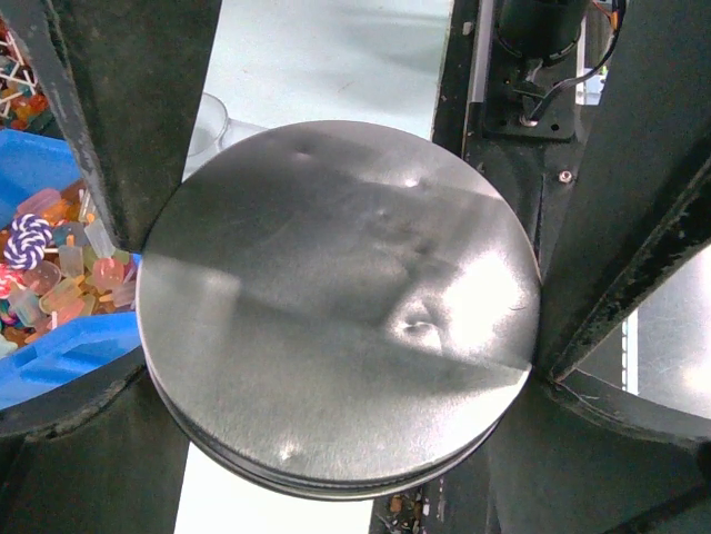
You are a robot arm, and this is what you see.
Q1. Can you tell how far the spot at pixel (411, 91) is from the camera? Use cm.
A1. 41.0cm

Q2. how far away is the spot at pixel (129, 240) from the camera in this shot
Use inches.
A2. 3.7in

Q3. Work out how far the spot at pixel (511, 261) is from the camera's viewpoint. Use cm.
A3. 9.8cm

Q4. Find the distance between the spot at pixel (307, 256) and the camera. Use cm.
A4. 9.6cm

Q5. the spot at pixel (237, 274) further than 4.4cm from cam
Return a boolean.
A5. True

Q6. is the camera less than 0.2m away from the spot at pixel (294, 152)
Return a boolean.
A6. True

